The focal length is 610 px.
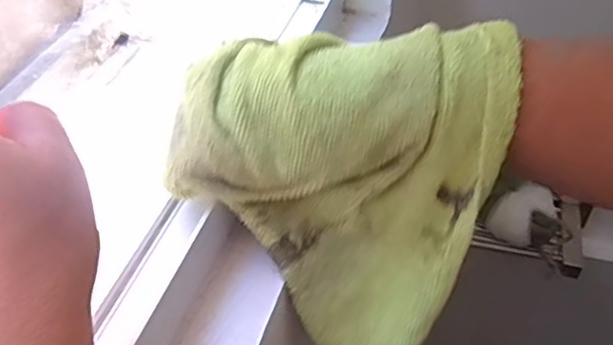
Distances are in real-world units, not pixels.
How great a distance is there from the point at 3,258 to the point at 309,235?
0.170 m

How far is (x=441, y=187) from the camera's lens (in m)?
0.303

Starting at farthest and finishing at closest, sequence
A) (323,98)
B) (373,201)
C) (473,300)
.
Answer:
(473,300) → (373,201) → (323,98)

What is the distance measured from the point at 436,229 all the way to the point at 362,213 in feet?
0.130

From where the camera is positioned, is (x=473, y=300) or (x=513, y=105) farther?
(x=473, y=300)

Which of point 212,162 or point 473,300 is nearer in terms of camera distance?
point 212,162

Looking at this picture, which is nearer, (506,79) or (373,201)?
(506,79)

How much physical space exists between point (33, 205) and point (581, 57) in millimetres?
238

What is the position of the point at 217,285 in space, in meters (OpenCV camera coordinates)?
(-0.045, 0.057, 0.310)

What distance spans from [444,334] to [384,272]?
137.0 centimetres

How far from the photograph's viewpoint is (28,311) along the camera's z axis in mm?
173

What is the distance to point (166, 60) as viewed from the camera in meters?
2.743

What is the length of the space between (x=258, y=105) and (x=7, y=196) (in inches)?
4.88

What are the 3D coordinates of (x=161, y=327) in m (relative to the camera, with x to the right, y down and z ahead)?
(-0.067, 0.072, 0.285)

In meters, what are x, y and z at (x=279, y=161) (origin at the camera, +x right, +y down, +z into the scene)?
(-0.012, -0.005, 0.281)

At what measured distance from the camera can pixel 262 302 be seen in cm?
30.4

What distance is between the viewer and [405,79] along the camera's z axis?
27.3 centimetres

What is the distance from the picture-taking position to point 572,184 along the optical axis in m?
0.315

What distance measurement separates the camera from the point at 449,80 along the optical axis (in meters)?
0.275

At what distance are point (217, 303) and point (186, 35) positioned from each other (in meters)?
2.640

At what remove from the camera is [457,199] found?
30.6 cm

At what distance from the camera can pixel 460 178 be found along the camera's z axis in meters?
0.300

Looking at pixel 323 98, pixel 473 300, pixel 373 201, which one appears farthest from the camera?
pixel 473 300
